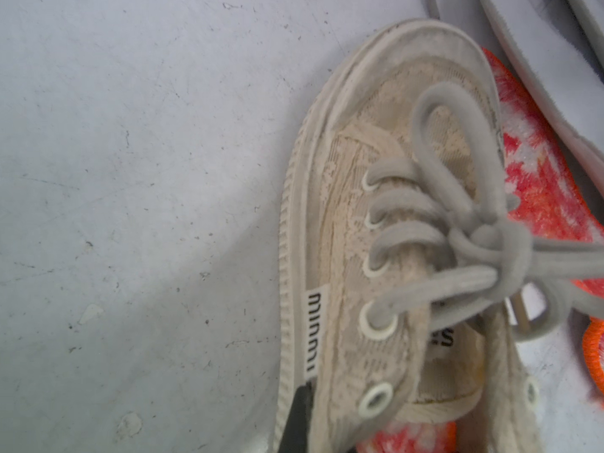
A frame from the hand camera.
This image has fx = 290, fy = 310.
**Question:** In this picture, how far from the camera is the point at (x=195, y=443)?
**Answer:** About 12 cm.

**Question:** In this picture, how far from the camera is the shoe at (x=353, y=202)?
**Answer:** About 10 cm.

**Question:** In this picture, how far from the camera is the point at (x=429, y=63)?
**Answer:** About 13 cm.

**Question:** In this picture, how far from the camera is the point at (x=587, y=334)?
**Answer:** About 16 cm.

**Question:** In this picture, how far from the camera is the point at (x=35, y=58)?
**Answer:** About 13 cm.

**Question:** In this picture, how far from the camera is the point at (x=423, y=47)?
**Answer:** About 12 cm.

